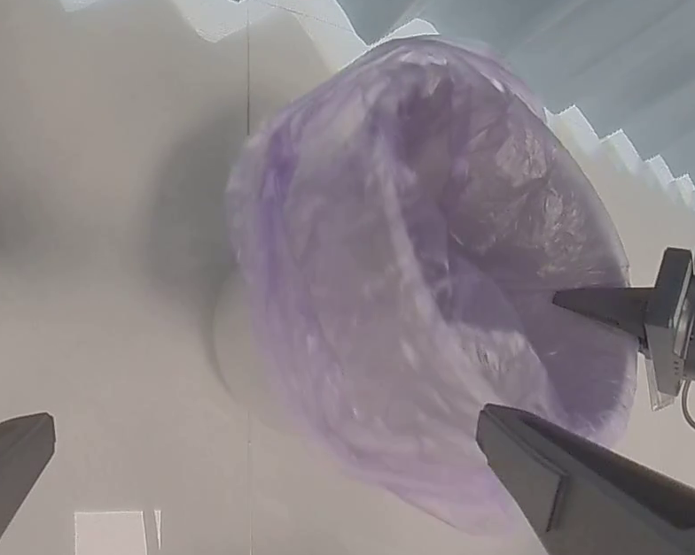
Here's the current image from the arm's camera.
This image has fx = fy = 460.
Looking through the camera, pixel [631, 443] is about 71.3 centimetres away.
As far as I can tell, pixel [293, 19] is 53.3 centimetres from the camera.
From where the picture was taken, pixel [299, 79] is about 51.1 centimetres away.
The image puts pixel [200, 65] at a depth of 44.0 centimetres.
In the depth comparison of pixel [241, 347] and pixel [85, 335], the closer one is pixel [85, 335].
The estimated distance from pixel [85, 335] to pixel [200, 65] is 30.5 centimetres.
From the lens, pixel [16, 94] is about 32.3 centimetres away.
